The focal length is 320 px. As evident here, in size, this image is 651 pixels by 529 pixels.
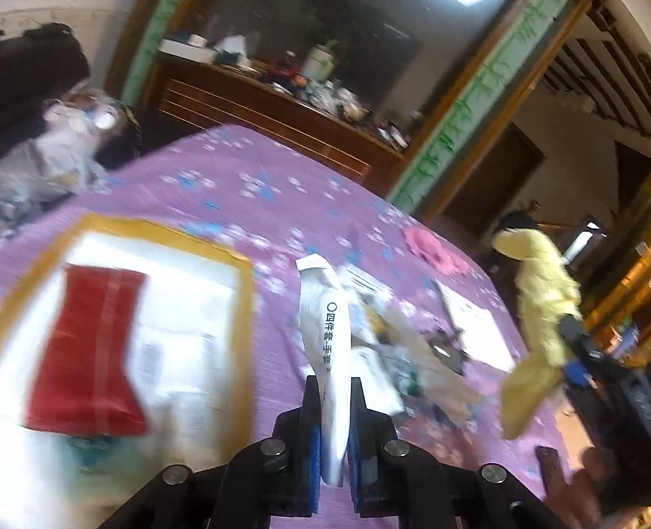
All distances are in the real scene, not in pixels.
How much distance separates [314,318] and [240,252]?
0.276m

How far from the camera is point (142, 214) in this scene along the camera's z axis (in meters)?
0.326

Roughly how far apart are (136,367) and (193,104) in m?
1.324

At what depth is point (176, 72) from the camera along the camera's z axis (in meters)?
1.099

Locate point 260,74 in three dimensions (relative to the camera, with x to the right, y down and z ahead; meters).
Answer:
(-0.276, -0.828, 1.167)

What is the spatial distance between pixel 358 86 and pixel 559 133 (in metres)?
4.257

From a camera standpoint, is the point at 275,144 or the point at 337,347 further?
the point at 275,144

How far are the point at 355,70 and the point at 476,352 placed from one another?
1297mm

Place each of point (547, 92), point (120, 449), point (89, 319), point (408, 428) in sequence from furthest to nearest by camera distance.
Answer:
1. point (547, 92)
2. point (408, 428)
3. point (89, 319)
4. point (120, 449)

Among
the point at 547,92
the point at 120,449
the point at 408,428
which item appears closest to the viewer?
the point at 120,449

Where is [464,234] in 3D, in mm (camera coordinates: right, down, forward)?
(1957, -467, 4158)

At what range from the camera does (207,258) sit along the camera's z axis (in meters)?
0.298

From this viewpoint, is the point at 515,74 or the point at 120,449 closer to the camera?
the point at 120,449

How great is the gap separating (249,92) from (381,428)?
1.348 m

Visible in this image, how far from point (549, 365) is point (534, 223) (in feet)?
10.967

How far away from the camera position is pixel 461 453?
296mm

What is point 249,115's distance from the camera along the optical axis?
47.02 inches

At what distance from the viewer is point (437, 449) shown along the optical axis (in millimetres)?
287

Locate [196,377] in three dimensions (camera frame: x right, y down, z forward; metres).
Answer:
(-0.103, 0.087, 0.223)

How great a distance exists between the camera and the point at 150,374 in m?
0.203

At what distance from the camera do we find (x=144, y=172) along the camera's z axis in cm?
39.1

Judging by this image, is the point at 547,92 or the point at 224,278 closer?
the point at 224,278

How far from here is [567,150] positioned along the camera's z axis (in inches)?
141.62
